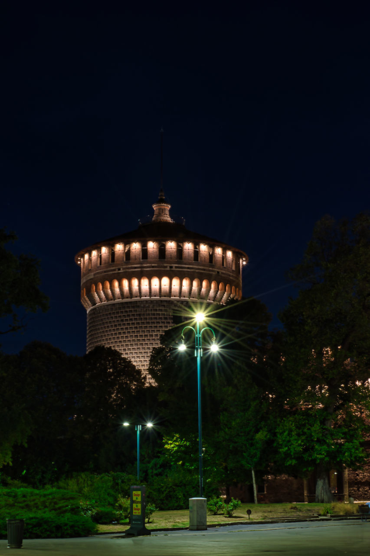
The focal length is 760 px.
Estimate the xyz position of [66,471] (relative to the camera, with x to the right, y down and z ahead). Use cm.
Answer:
(-744, 1211, 4753)

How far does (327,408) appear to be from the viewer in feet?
119

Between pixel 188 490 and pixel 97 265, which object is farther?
pixel 97 265

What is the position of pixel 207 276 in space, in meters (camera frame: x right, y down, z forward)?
(2.11, -0.14, 69.38)

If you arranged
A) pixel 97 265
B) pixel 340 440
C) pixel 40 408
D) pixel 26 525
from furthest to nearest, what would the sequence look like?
pixel 97 265
pixel 40 408
pixel 340 440
pixel 26 525

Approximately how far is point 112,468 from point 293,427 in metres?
14.4

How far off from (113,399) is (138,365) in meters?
8.23

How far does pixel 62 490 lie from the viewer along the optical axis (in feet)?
82.5

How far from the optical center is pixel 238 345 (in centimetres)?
4431

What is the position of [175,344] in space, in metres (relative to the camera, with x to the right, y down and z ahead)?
(-0.62, 4.57, 51.91)

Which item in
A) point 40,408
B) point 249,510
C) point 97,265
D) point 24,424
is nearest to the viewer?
point 249,510

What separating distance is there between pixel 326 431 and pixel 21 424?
14.1m

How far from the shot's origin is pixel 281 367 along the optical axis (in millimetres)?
38344

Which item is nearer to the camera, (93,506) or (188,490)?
(93,506)

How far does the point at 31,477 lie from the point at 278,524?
25115 millimetres

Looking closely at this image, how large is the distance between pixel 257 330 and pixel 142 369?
69.1 feet

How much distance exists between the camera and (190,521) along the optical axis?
894 inches

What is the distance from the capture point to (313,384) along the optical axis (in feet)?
119

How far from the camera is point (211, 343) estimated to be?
1726 inches

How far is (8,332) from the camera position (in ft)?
108

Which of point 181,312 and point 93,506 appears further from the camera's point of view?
point 181,312

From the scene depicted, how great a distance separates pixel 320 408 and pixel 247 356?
809 centimetres

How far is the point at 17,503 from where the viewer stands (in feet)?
77.0
